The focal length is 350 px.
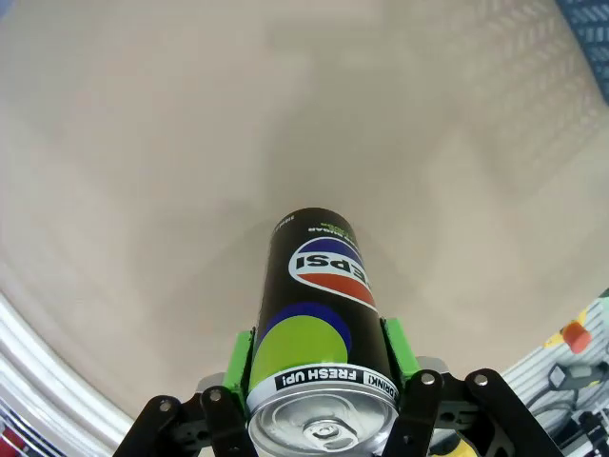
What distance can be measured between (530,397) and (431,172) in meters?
0.584

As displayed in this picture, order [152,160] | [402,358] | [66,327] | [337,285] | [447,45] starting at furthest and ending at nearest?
[66,327]
[152,160]
[447,45]
[337,285]
[402,358]

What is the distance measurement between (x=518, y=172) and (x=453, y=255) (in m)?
0.083

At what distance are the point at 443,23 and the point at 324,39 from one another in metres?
0.083

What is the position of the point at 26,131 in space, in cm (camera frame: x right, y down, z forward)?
(-23.2, -8.5, 21.1)

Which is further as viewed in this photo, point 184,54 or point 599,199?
point 599,199

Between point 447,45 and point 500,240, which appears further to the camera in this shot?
point 500,240

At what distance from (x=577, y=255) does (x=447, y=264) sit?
14.5cm

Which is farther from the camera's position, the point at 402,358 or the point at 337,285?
the point at 337,285

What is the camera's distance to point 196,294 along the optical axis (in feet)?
0.869

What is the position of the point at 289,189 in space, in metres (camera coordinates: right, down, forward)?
(-0.010, -0.030, 0.233)

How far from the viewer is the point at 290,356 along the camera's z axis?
0.335 feet

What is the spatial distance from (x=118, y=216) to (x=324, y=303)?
0.194 m

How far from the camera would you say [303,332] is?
11.0cm

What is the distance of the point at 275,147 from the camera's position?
8.74 inches

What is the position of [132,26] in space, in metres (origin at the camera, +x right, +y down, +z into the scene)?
(-0.119, -0.144, 0.188)

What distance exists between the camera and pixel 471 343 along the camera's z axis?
286mm

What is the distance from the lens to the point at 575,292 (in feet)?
0.882

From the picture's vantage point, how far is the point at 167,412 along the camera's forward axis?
0.089 meters

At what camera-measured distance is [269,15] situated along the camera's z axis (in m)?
0.189

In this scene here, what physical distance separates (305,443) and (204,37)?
228 millimetres

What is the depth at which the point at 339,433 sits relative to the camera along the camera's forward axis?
98 millimetres

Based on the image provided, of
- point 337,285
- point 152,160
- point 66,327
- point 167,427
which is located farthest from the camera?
point 66,327
